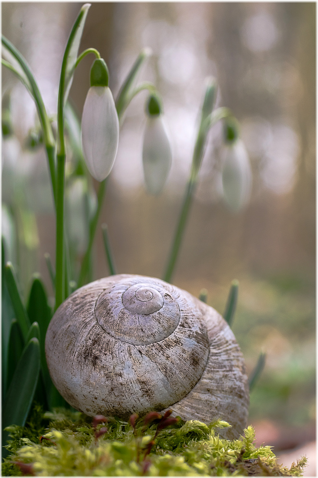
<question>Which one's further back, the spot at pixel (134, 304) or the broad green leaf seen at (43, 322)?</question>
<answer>the broad green leaf seen at (43, 322)</answer>
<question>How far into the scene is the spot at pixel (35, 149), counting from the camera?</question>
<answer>138 mm</answer>
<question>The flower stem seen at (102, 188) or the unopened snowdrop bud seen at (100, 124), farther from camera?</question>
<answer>the flower stem</answer>
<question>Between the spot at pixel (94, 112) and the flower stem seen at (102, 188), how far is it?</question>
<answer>27 mm</answer>
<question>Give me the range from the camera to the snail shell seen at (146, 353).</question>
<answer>91 mm</answer>
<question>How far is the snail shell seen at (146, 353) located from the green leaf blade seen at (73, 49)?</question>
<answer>62 mm</answer>
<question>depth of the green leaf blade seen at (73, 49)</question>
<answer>104 mm</answer>
